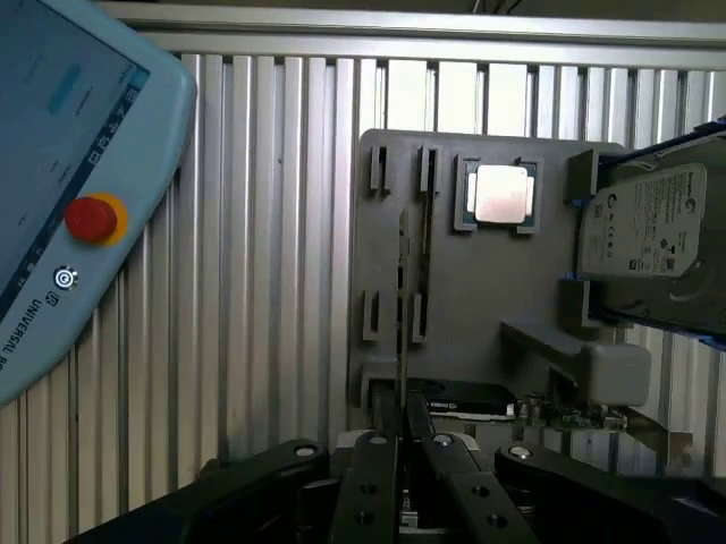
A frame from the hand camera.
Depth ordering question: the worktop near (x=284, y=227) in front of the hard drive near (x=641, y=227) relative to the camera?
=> No.
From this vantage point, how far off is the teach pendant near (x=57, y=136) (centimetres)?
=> 31.0 cm.
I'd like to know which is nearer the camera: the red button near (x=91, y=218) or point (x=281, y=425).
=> The red button near (x=91, y=218).
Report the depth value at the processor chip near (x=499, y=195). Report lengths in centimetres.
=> 33.0 cm.
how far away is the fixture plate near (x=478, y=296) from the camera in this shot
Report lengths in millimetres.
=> 347 mm.
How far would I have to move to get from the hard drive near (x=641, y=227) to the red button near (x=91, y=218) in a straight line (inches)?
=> 13.8 in.
